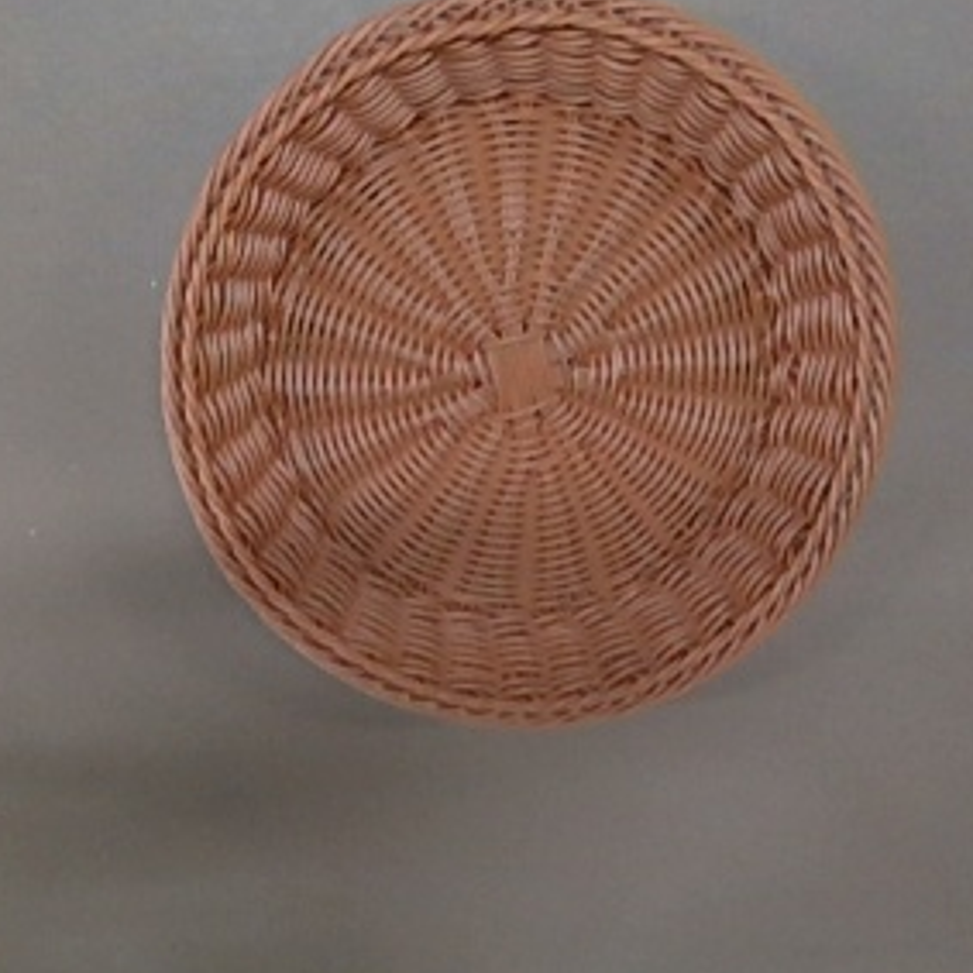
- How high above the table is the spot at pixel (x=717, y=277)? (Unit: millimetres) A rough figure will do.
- 15 mm
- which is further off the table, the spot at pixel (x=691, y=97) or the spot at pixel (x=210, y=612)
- The spot at pixel (x=691, y=97)
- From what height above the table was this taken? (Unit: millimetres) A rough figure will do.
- 595 mm
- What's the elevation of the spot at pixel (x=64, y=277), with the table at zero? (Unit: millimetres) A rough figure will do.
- 0 mm
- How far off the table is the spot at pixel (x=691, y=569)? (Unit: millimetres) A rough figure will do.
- 23 mm
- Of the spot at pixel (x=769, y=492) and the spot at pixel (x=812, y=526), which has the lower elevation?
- The spot at pixel (x=769, y=492)
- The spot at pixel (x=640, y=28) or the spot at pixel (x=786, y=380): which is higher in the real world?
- The spot at pixel (x=640, y=28)
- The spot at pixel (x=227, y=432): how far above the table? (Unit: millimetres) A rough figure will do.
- 40 mm
